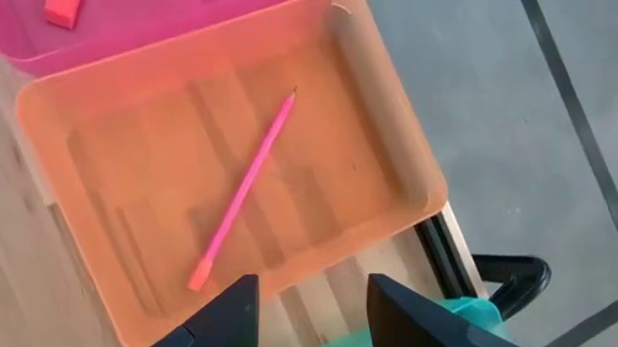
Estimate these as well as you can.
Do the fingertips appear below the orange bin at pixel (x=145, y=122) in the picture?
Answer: yes
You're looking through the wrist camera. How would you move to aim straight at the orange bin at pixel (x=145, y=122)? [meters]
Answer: left: 0.120 m, then up: 0.018 m
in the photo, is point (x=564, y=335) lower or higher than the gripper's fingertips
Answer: lower
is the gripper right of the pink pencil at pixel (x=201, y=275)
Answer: yes
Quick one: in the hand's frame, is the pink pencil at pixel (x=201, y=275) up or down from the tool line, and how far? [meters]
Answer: down: 0.094 m
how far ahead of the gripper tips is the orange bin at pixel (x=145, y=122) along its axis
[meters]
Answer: 0.235 m
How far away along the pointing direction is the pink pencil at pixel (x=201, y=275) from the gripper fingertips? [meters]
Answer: 0.186 m
